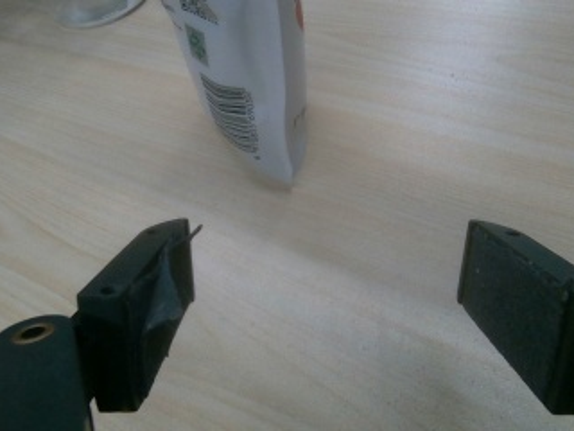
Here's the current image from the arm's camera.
depth margin the spot at pixel x=217, y=153 over the spot at pixel x=343, y=194: 3 cm
straight-line distance the spot at pixel x=191, y=349 to the spot at pixel x=343, y=194: 9 cm
the spot at pixel x=560, y=297 → the spot at pixel x=508, y=171 length: 11 cm
dist the spot at pixel x=287, y=139 to the spot at pixel x=458, y=218: 8 cm
